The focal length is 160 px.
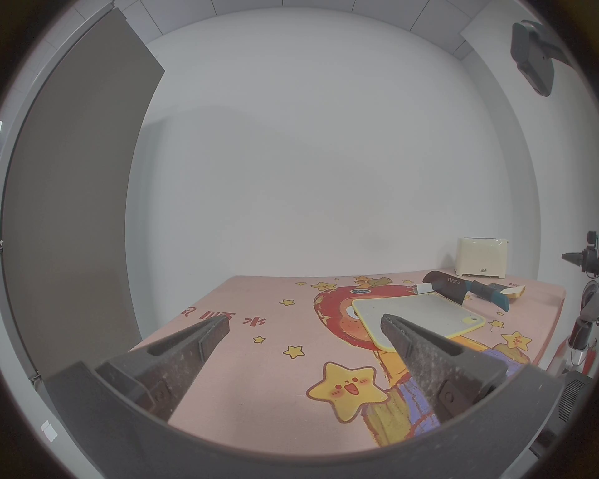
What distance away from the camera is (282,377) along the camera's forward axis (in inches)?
6.23

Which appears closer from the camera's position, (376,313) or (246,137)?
(376,313)

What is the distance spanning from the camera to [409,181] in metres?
0.640

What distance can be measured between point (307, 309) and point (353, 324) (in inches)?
4.31

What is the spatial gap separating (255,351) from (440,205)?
0.956m

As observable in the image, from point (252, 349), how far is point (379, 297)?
0.346 metres

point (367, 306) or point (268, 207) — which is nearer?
point (367, 306)

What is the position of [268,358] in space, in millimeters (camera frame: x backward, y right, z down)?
(-192, -41, 166)

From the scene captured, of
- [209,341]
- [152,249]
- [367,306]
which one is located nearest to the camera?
[209,341]

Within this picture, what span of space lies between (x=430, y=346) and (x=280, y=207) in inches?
23.85

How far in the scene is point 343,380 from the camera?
0.492 ft

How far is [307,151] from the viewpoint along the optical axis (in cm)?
61.5

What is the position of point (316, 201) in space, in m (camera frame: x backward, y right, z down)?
(-0.623, 0.070, -0.147)

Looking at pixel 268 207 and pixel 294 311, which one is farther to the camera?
pixel 268 207

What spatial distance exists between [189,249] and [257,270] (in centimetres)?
31.0

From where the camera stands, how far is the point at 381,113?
0.615 m

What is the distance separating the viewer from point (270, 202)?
61.6cm

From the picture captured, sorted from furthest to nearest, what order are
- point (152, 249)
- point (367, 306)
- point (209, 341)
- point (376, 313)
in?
point (152, 249), point (367, 306), point (376, 313), point (209, 341)

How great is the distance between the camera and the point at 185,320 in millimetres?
261

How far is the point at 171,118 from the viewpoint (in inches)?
22.93

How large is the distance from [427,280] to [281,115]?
84.3 cm

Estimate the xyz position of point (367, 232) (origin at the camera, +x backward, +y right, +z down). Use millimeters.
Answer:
(-636, 279, -26)

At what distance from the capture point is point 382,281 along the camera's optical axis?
540 millimetres
